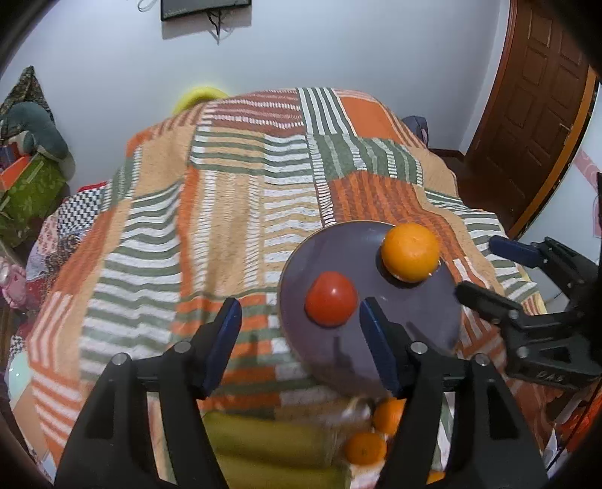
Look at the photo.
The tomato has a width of 43 millimetres.
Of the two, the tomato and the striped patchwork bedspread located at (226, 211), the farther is the striped patchwork bedspread.
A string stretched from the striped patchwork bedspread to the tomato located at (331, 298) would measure 171 millimetres.
